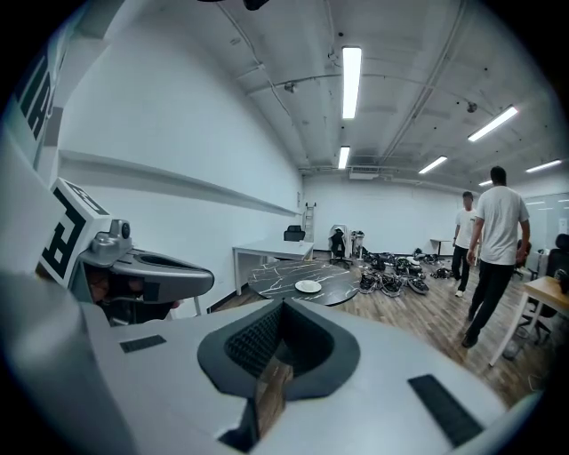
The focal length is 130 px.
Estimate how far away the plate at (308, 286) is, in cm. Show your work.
Physical size ~ 15.3 cm
Edges: (295, 287), (321, 287)
Size in pixels = 321 - 295 = 26 px
Depth = focal length * physical size / size in pixels = 130 * 15.3 / 26 = 76.5 cm
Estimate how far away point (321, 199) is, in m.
5.010
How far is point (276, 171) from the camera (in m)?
2.745
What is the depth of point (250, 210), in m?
2.146
